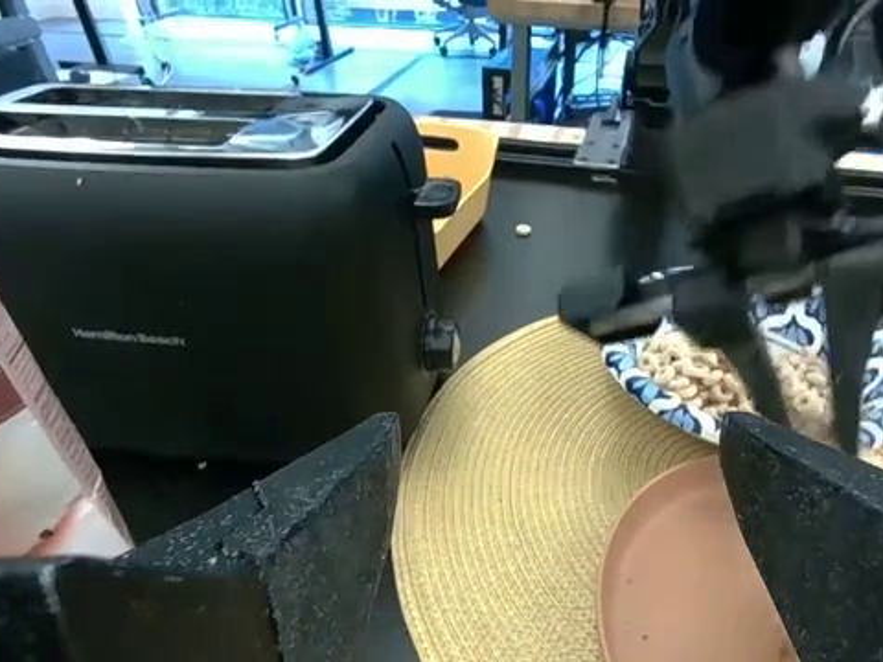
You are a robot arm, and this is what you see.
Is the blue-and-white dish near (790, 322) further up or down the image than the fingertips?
up
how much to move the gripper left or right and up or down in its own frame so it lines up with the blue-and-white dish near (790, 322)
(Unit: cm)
right: 18.8, then down: 7.8
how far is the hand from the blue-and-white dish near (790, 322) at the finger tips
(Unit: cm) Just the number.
36.4
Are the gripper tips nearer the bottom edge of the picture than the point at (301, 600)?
no
